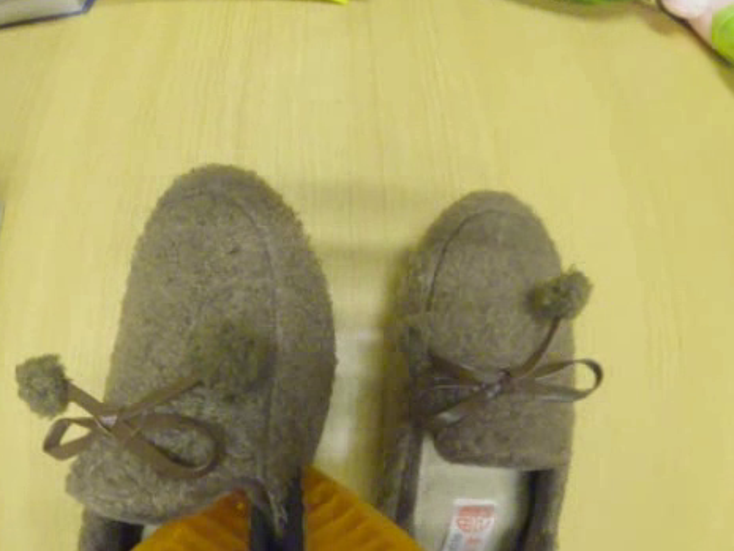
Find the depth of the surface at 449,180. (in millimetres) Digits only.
292
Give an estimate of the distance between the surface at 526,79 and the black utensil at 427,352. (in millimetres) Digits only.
Black utensil not visible.
